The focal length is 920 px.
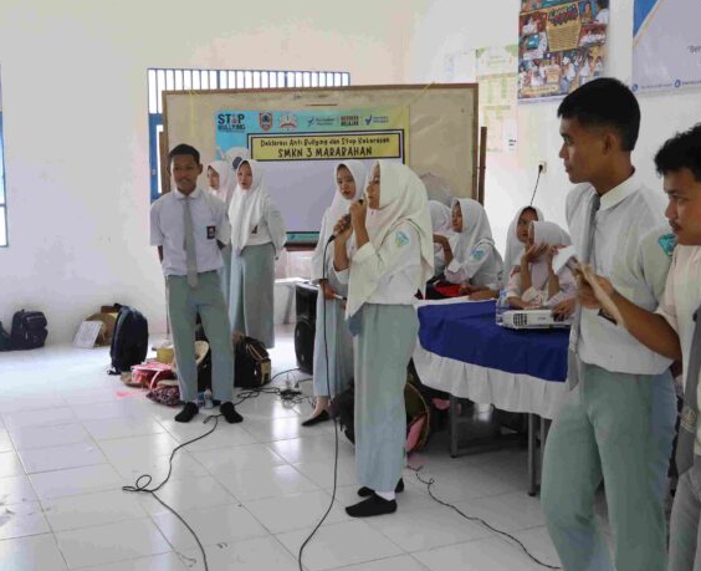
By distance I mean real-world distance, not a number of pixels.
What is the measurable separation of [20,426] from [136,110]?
370 cm

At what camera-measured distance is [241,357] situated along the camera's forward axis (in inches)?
248

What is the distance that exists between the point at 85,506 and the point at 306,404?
2.02 metres

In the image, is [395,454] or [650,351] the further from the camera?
[395,454]

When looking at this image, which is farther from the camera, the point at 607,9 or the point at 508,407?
the point at 607,9

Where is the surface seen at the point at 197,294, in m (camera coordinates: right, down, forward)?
(-0.91, 0.05, 5.45)

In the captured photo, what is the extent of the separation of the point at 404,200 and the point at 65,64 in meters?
5.10

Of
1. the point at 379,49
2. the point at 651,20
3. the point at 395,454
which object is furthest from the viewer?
the point at 379,49

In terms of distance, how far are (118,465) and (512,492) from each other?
1.97m

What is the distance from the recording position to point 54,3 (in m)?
7.81

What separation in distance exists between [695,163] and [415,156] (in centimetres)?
467

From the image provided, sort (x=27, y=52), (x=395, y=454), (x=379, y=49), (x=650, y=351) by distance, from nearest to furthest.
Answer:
(x=650, y=351) → (x=395, y=454) → (x=27, y=52) → (x=379, y=49)

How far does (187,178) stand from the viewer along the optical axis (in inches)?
209

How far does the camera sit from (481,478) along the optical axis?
447cm

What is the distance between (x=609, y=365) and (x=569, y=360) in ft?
0.67

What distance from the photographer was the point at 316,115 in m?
6.53

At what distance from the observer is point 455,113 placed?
6.56 m

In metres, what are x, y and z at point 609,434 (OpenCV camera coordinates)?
(0.65, 0.38, 2.34)

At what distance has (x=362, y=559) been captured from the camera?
3.54m

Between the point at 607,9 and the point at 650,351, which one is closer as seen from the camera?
the point at 650,351

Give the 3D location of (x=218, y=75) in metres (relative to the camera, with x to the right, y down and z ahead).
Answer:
(-1.25, -1.98, 8.61)

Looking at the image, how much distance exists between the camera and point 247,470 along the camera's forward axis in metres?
4.58

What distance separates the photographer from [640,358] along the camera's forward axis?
229 centimetres
